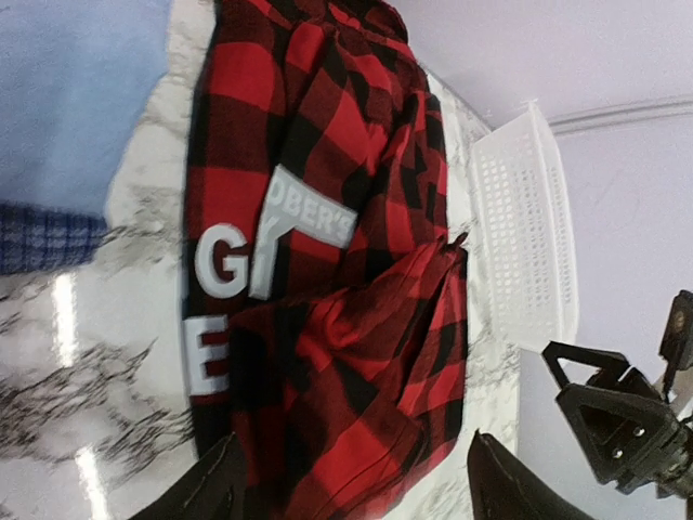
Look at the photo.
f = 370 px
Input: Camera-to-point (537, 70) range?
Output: I'd say 42.0 cm.
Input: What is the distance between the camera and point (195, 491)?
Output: It's 6.3 cm away.
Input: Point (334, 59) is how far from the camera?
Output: Around 21.0 cm.
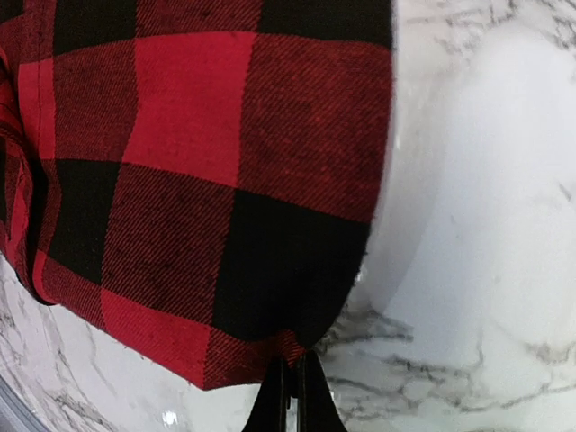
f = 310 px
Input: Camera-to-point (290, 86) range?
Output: I'd say 7.4 cm.
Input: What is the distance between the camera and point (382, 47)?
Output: It's 7.5 cm away.
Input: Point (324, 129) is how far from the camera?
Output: Around 7.6 cm.
